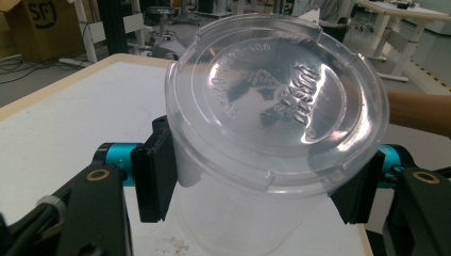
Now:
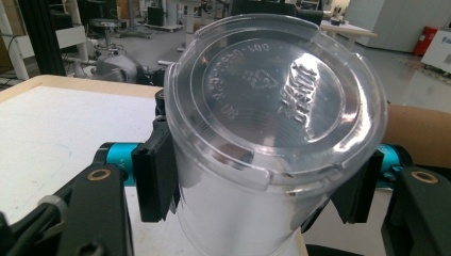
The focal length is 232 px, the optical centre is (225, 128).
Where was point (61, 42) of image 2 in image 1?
[126, 27]
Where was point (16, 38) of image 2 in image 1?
[89, 25]
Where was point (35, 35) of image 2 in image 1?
[107, 22]
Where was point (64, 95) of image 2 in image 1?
[139, 70]
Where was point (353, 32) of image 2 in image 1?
[424, 17]
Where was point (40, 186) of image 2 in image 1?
[132, 138]
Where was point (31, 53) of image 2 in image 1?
[102, 38]
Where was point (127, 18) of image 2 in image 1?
[179, 6]
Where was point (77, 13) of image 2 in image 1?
[137, 1]
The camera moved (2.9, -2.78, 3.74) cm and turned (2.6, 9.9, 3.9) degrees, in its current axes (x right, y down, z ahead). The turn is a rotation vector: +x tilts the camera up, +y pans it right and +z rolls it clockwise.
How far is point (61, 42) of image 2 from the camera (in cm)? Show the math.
Same point in image 1: (126, 27)
Lens distortion: small
Corrected for the turn = (126, 27) rotated by (-2.6, -9.9, -3.9) degrees = (70, 39)
Disparity in x = 70 − 61 = 9 px, too small to triangulate
Depth by eye ≈ 204.0 cm
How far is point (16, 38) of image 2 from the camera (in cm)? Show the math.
Same point in image 1: (89, 25)
Lens distortion: small
Corrected for the turn = (89, 25) rotated by (-2.6, -9.9, -3.9) degrees = (24, 37)
Disparity in x = 24 − 16 = 8 px, too small to triangulate
Depth by eye ≈ 162.2 cm
